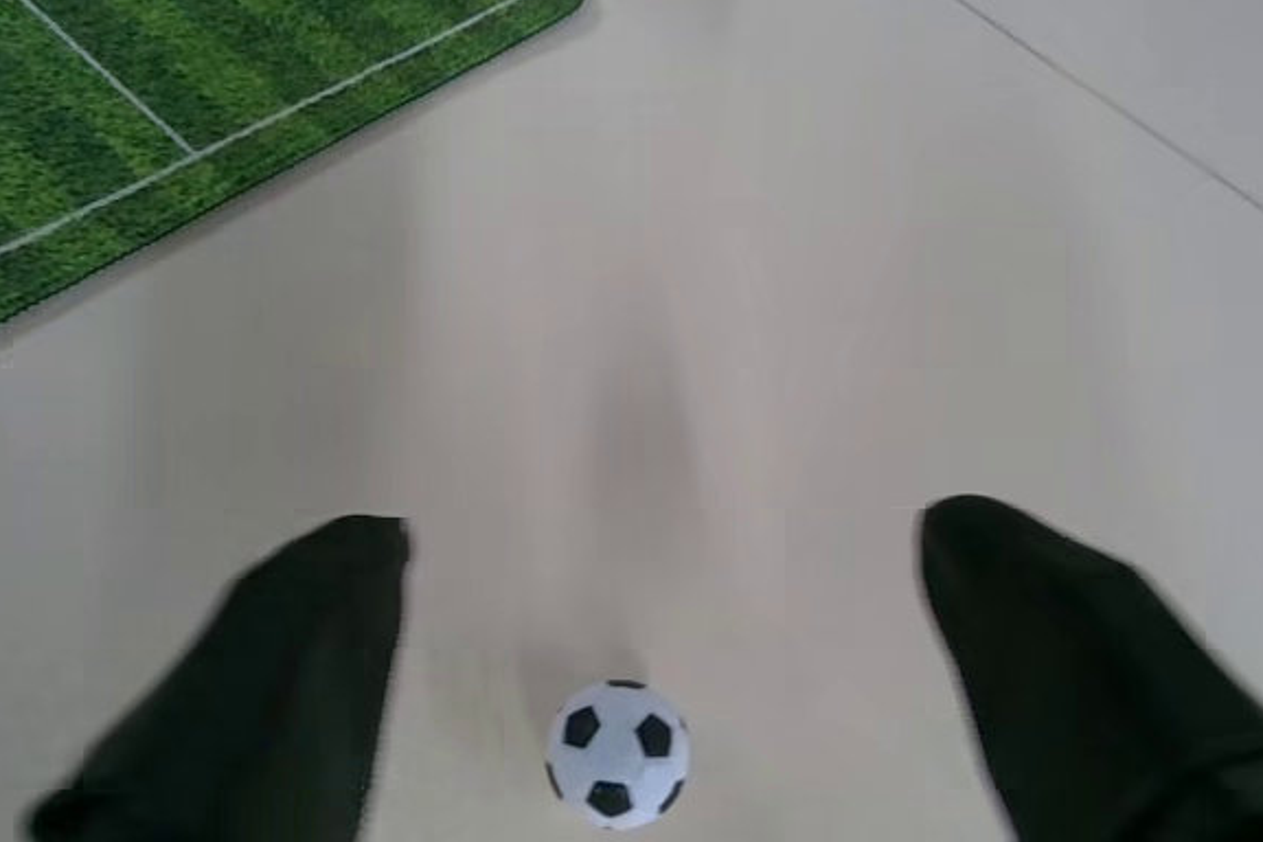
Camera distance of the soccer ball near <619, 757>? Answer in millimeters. 136 millimeters
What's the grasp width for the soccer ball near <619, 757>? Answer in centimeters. 2.3 centimeters
